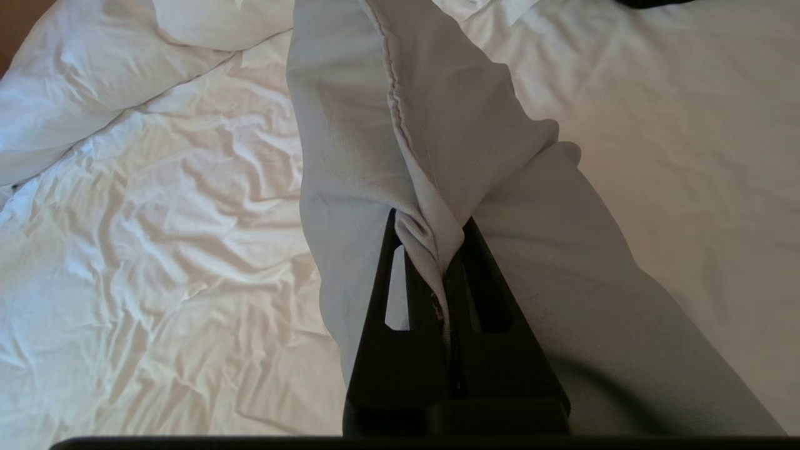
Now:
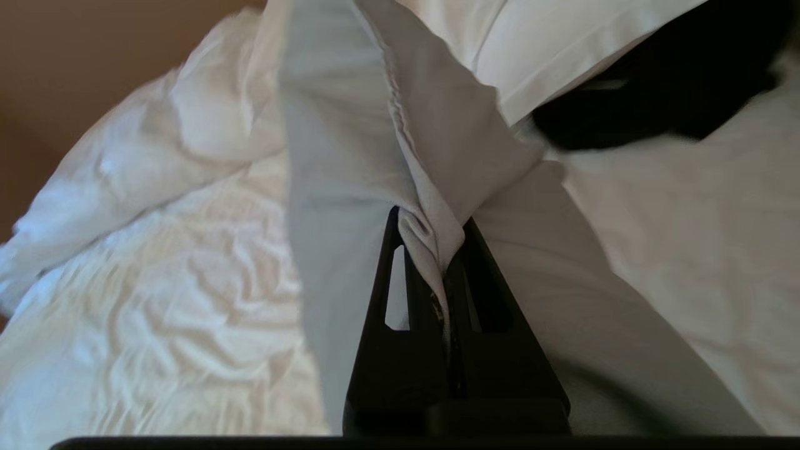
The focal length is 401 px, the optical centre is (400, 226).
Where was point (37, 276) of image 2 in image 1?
[11, 190]
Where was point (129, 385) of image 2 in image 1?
[134, 297]
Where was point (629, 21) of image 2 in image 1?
out of view
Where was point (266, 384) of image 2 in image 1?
[291, 287]
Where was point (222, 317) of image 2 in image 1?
[230, 220]
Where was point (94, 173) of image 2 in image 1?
[55, 66]
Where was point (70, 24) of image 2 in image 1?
out of view
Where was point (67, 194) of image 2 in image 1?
[27, 92]
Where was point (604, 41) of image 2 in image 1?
out of view
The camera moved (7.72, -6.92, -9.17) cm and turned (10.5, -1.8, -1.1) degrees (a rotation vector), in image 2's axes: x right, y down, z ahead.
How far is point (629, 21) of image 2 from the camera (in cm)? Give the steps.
In image 1: out of view, so can't triangulate
Depth by eye: about 57.2 cm
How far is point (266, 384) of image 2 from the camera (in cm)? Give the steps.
In image 1: (291, 287)
Lens distortion: small
Corrected for the turn = (291, 287) rotated by (-10.5, 1.8, 1.1) degrees = (298, 362)
Shift in x = 298 - 266 = 32 px
Pixels from centre = 298 - 400 = -102 px
Depth = (focal length * move right - pixels from centre * move ahead) / shift = (401 * 7.72 - (-102) * (-9.17)) / 32 = (3095.72 - 935.34) / 32 = 2160.38 / 32 = 67.5 cm
